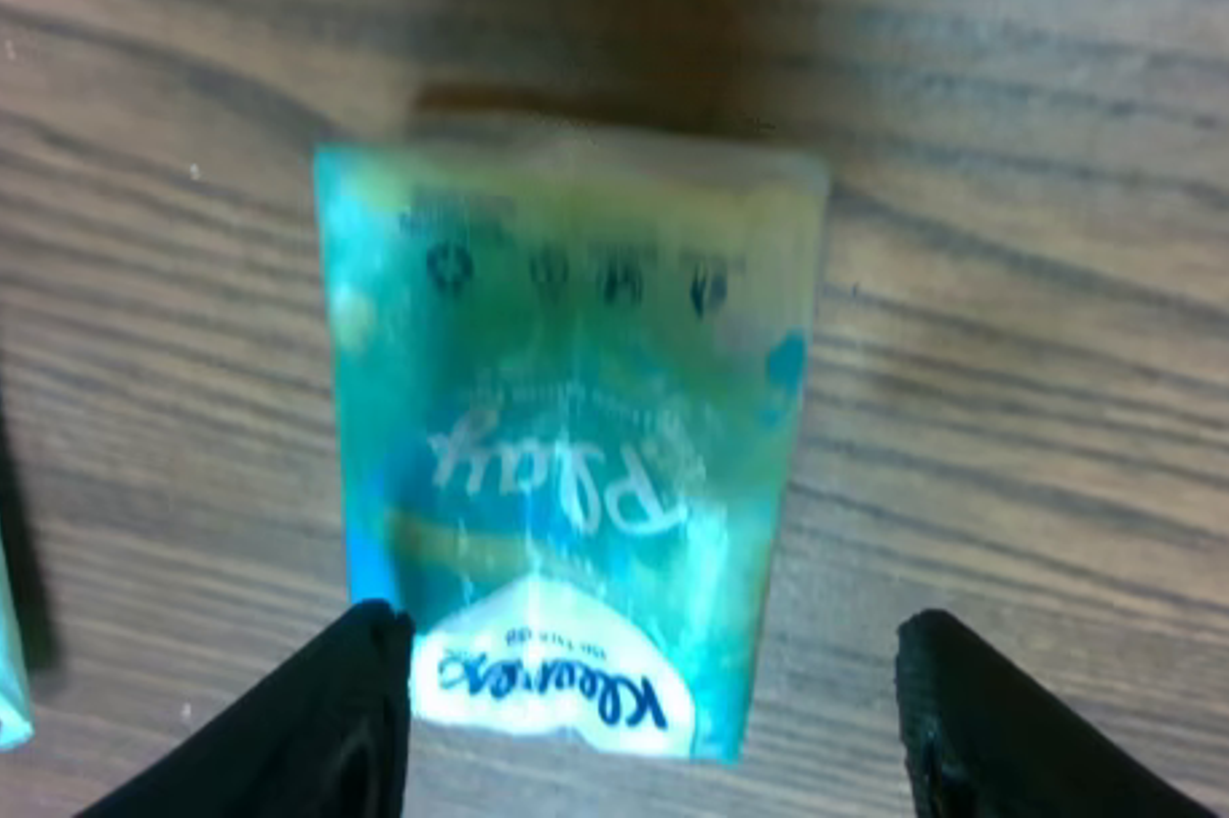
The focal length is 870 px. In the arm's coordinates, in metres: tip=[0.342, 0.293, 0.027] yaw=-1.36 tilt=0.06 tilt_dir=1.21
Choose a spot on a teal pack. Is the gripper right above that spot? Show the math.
Teal pack: pixel (572, 264)
Going straight down, the gripper lands at: (676, 631)
Error right in the image ≈ -0.010 m
Error up in the image ≈ 0.042 m
Image right, in the arm's axes = (cos(yaw), sin(yaw)) = (cos(-1.36), sin(-1.36)) = (0.209, -0.978)
Image up, in the arm's axes = (-sin(yaw), cos(yaw)) = (0.978, 0.209)
Move = error right × image right + error up × image up = -0.010 × (0.209, -0.978) + 0.042 × (0.978, 0.209) = (0.039, 0.019) m
Goal = tip + move = (0.342, 0.293) + (0.039, 0.019) = (0.381, 0.312) m
Length of the move = √(0.039² + 0.019²) = 0.043 m
Lined up (within 0.02 m)? 0.043 ≥ 0.02, so no
